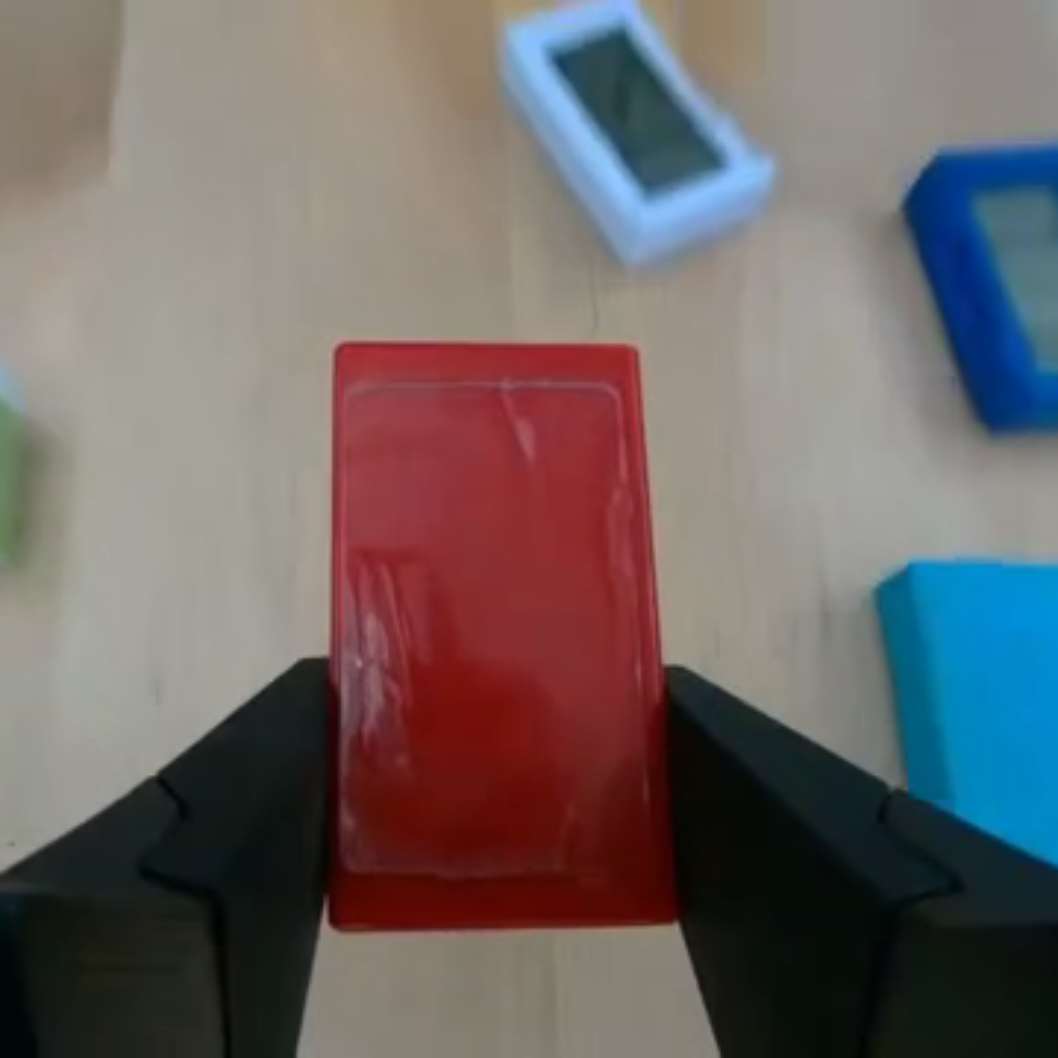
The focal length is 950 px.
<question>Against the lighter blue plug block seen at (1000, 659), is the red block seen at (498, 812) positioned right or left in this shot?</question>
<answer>Left.</answer>
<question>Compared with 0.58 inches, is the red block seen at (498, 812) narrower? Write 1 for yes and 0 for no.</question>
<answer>0</answer>
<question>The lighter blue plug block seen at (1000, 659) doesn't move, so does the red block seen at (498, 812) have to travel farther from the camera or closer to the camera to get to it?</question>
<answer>Farther.</answer>
